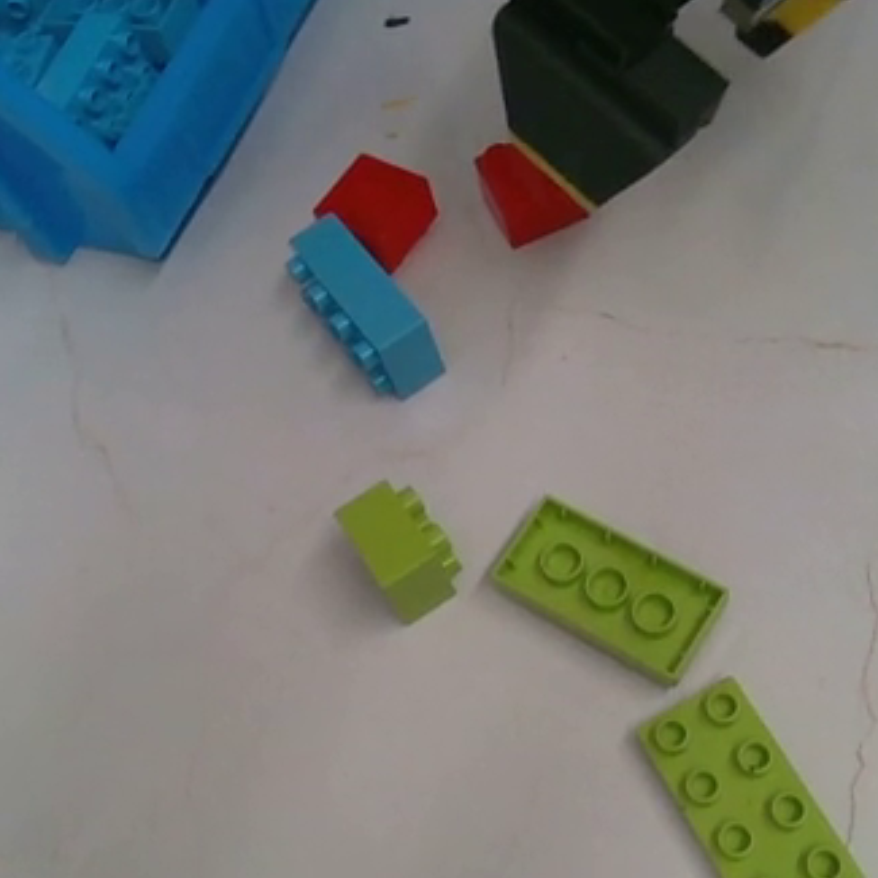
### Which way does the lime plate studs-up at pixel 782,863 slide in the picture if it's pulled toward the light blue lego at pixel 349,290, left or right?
left

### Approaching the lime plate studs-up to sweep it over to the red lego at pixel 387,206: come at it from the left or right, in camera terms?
right

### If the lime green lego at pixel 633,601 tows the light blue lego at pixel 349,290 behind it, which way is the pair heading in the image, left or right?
right

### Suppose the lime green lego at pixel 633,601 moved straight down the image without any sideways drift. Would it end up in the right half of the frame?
yes

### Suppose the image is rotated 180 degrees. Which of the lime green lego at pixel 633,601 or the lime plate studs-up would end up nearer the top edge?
the lime plate studs-up

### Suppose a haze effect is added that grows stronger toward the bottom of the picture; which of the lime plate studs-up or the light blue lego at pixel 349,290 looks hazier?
the lime plate studs-up

